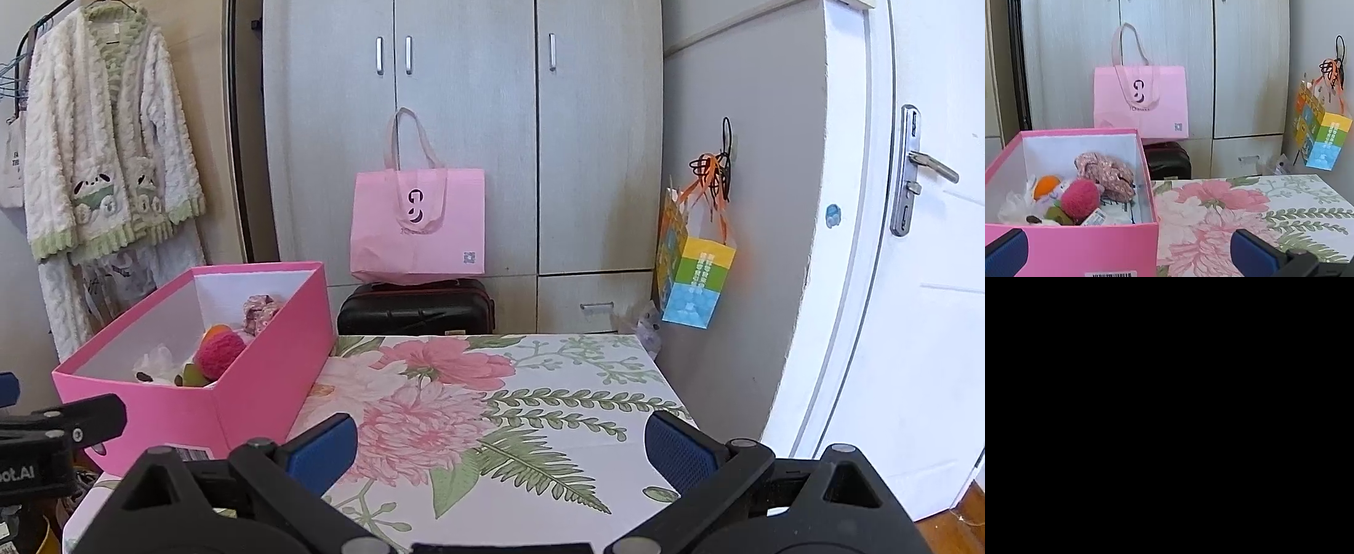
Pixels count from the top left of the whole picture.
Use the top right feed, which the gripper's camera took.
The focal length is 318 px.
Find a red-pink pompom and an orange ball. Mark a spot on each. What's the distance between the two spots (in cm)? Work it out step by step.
Red-pink pompom: pixel (1082, 196), depth: about 41.1 cm
Orange ball: pixel (1046, 185), depth: about 50.8 cm
Gap in the image plane: about 7.3 cm
Depth gap = 50.8 - 41.1 = 9.7 cm
Straight-line distance = sqrt(gap in the image plane^2 + depth gap^2) = sqrt(7.3^2 + 9.7^2) = 12.1 cm
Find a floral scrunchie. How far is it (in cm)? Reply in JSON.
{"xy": [1105, 169], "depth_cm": 46.9}
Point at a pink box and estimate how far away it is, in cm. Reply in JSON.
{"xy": [1054, 265], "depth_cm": 28.6}
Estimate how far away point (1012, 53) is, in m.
1.21
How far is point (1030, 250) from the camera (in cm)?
27.8
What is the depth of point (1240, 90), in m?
1.20
